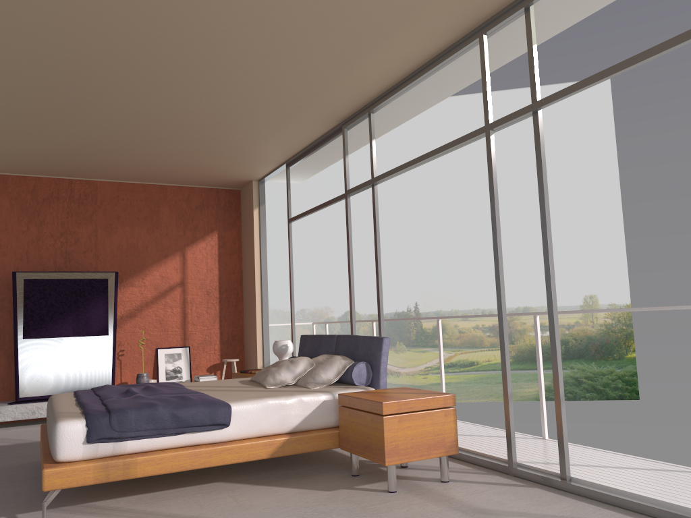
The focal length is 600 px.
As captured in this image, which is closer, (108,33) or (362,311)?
(108,33)

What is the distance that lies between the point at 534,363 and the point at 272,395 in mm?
21099

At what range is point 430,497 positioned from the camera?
11.8 ft

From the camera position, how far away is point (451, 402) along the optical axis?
395 centimetres

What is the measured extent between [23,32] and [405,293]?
21545 millimetres

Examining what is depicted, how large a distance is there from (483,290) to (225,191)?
1712cm

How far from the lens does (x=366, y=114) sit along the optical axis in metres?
5.85

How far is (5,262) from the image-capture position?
7.59m

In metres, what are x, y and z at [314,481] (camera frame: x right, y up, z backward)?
(-0.21, -1.51, -4.06)

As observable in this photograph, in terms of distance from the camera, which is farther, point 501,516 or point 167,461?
point 167,461

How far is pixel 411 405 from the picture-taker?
3807 mm

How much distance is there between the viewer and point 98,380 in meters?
7.49

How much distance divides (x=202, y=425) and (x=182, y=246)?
511 cm

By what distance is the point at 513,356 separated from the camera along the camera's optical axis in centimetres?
2378

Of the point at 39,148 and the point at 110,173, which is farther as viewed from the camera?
the point at 110,173

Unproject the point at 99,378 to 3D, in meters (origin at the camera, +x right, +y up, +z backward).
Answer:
(-3.08, -1.50, -7.50)

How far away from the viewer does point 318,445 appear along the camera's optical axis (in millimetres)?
4192

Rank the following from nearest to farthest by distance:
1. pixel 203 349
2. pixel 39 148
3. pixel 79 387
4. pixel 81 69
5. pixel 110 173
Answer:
pixel 81 69 < pixel 39 148 < pixel 79 387 < pixel 110 173 < pixel 203 349

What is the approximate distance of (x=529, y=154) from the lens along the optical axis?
24.4m

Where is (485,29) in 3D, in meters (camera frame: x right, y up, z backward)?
(1.00, 1.64, -4.28)

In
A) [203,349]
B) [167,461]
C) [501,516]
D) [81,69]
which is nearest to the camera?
[501,516]

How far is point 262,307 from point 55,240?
2858 mm

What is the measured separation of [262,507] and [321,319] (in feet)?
72.5
